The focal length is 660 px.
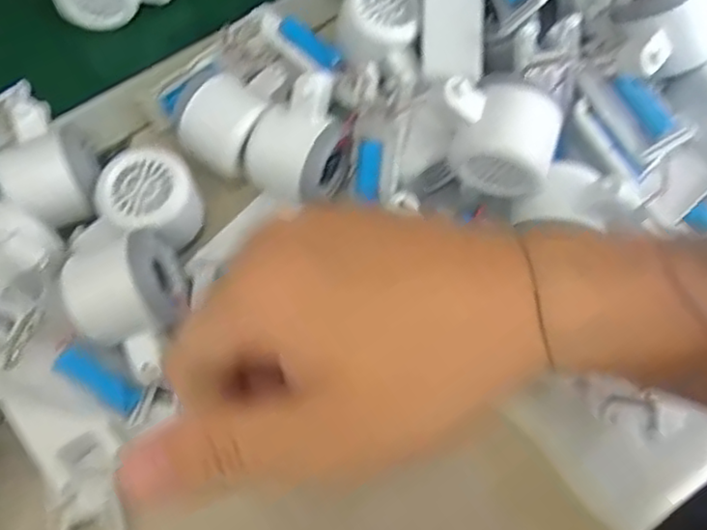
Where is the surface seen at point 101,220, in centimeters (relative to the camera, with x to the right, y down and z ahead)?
(-15.4, -2.8, 40.8)

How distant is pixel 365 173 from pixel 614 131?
160 millimetres

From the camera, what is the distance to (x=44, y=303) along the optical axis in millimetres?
372

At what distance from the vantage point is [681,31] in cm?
39.6

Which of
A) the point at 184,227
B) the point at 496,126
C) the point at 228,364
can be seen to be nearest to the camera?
the point at 228,364

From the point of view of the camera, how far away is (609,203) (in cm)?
36.9

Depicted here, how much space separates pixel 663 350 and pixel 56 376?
306 millimetres

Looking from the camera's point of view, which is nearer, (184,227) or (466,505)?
(466,505)

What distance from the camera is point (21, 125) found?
16.60 inches

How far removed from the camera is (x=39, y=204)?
1.331 ft

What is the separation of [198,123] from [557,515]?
0.318 metres

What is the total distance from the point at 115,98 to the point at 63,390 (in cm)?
21.4

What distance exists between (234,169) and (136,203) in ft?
0.213

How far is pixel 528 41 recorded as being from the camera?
39.4 centimetres

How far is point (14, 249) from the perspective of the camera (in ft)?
1.188

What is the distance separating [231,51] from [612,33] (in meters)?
0.257

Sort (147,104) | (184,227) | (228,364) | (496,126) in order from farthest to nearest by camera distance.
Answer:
(147,104) > (184,227) > (496,126) > (228,364)

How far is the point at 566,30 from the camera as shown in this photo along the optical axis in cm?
39.9

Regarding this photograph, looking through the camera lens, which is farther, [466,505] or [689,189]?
[689,189]

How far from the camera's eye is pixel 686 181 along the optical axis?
440mm

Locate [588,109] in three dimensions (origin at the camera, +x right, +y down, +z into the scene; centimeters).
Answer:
(14.8, -9.8, 41.3)

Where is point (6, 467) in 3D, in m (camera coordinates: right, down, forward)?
(-0.192, 0.112, 0.375)
